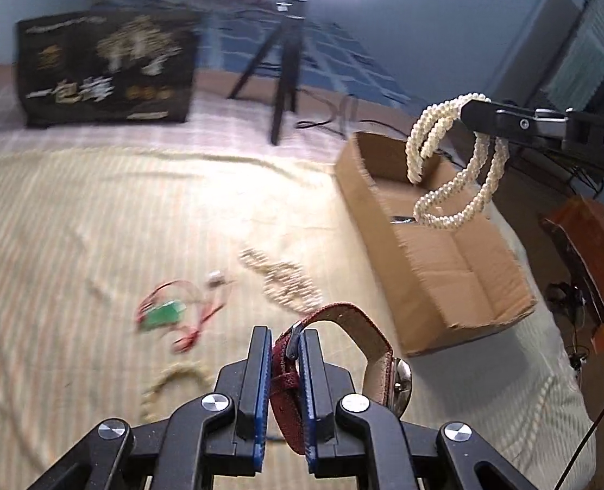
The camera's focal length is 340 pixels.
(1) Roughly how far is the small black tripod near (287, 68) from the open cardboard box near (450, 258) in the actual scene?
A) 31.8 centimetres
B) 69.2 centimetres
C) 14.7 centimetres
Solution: A
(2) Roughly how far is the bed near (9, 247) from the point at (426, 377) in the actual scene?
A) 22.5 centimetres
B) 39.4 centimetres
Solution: B
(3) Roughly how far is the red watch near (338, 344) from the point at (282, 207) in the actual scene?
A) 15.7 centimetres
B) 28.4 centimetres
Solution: A
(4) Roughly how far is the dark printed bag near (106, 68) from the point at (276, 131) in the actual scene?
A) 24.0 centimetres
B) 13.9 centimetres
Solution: A
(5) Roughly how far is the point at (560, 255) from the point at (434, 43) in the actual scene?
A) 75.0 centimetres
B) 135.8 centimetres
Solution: B
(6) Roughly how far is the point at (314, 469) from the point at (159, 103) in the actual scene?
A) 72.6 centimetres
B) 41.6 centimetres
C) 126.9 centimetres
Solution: B
